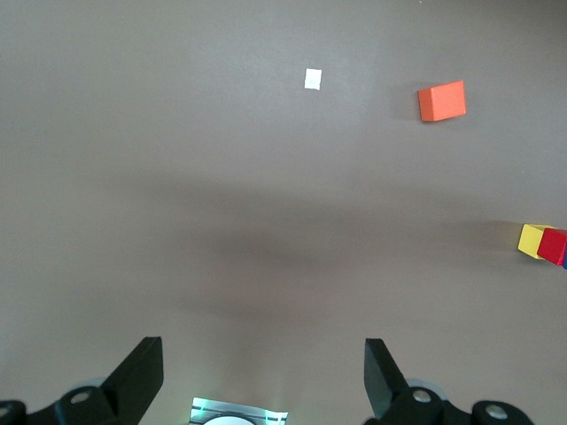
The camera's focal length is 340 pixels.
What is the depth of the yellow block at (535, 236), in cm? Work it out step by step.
Actual span: about 5.7 cm
Opposite edges: (528, 254), (540, 224)
Span in the image = sqrt((540 - 528)^2 + (254 - 224)^2) = 32 px
Distance from the camera = focal length * actual span / span in the image = 340 * 5.7 / 32 = 60.6 cm
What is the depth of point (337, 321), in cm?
65.4
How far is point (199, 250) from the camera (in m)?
0.607
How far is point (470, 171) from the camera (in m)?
0.581
